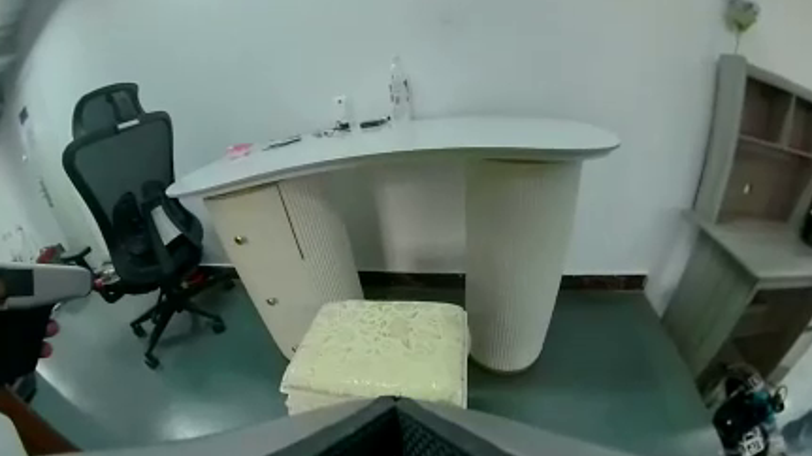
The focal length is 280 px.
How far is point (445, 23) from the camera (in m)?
0.76
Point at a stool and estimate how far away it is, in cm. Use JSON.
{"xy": [360, 349], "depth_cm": 55.9}
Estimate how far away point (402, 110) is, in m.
0.91
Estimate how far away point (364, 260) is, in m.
1.34
